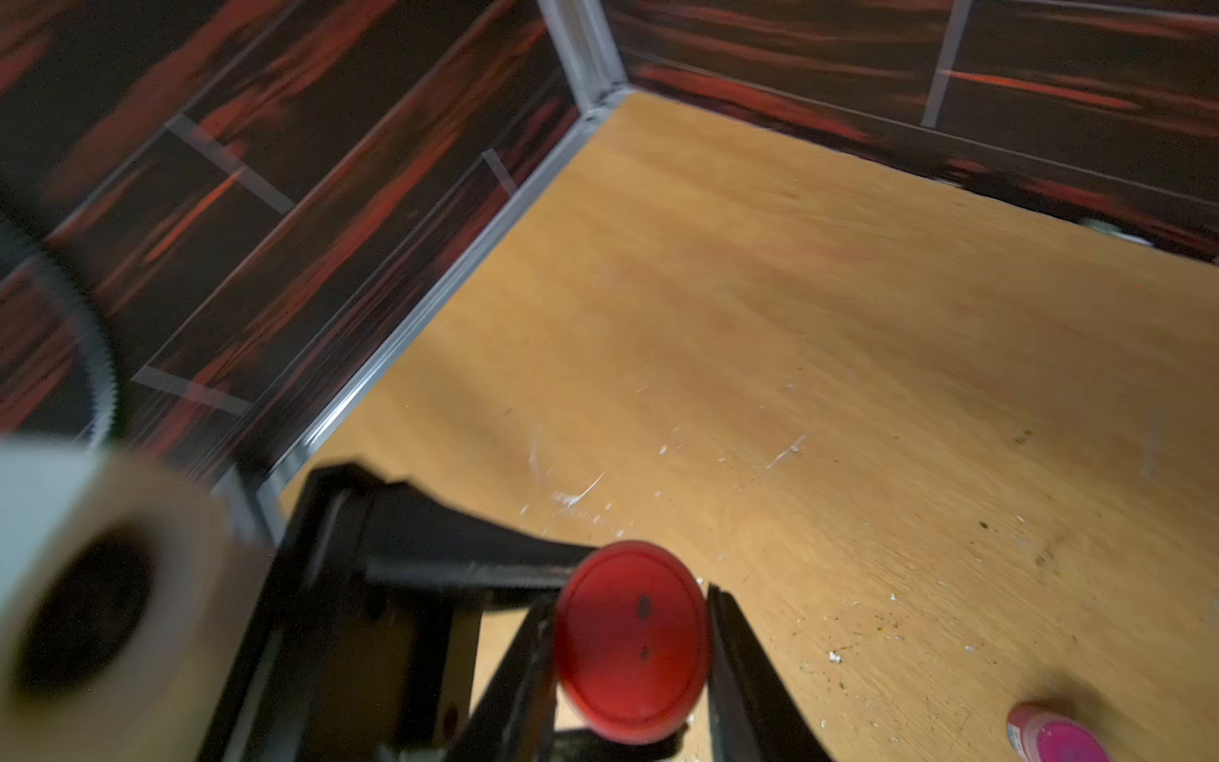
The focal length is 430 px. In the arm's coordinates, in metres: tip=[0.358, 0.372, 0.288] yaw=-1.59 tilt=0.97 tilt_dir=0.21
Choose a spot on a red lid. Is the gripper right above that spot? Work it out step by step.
Red lid: pixel (632, 625)
Going straight down, the gripper lands at: (620, 620)
Offset right in the image ≈ 0.006 m
Offset up in the image ≈ -0.001 m
Image right, in the arm's axes = (cos(yaw), sin(yaw)) = (cos(-1.59), sin(-1.59)) = (-0.019, -1.000)
Image up, in the arm's axes = (-sin(yaw), cos(yaw)) = (1.000, -0.019)
Move = offset right × image right + offset up × image up = 0.006 × (-0.019, -1.000) + (-0.001) × (1.000, -0.019) = (-0.001, -0.006) m
Goal = tip + move = (0.358, 0.372) + (-0.001, -0.006) = (0.357, 0.366) m
Distance to move = √((-0.001)² + (-0.006)²) = 0.006 m
Lined up (within 0.02 m)? 0.006 < 0.02, so yes
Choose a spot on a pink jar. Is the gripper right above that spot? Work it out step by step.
Pink jar: pixel (1051, 728)
Going straight down, the gripper lands at: (620, 620)
Offset right in the image ≈ 0.166 m
Offset up in the image ≈ -0.049 m
Image right, in the arm's axes = (cos(yaw), sin(yaw)) = (cos(-1.59), sin(-1.59)) = (-0.019, -1.000)
Image up, in the arm's axes = (-sin(yaw), cos(yaw)) = (1.000, -0.019)
Move = offset right × image right + offset up × image up = 0.166 × (-0.019, -1.000) + (-0.049) × (1.000, -0.019) = (-0.052, -0.165) m
Goal = tip + move = (0.358, 0.372) + (-0.052, -0.165) = (0.306, 0.207) m
Distance to move = √((-0.052)² + (-0.165)²) = 0.173 m
Lined up (within 0.02 m)? 0.173 ≥ 0.02, so no
